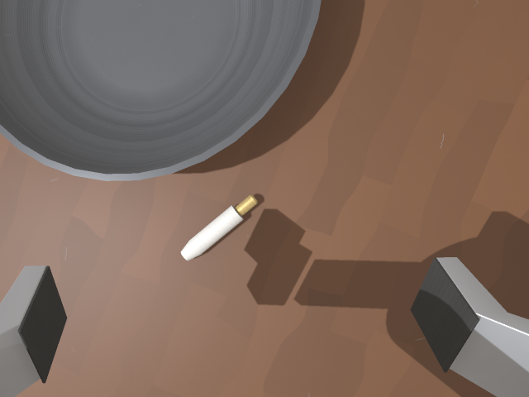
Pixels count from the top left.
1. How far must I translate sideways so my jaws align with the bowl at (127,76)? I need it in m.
left 0.049
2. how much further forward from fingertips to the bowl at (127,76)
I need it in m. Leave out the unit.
0.127
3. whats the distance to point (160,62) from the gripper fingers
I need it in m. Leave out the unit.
0.134
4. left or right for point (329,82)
right
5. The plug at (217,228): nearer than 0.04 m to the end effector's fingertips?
No
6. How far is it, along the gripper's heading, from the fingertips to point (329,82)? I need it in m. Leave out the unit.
0.110
